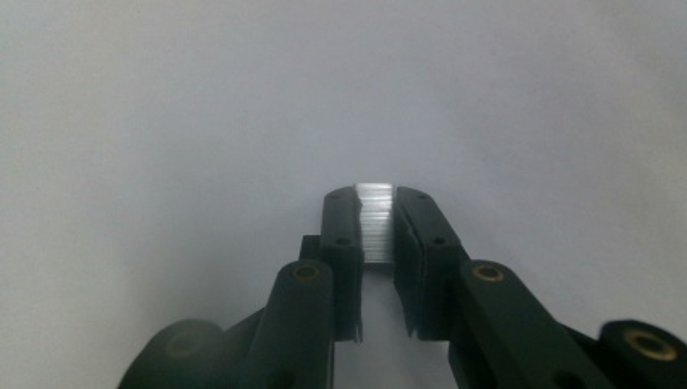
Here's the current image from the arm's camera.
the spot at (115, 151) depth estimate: 12.2 centimetres
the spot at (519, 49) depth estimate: 12.6 centimetres
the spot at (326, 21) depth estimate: 13.1 centimetres
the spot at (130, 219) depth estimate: 11.7 centimetres
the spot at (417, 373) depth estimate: 10.5 centimetres
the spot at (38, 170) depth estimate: 12.1 centimetres
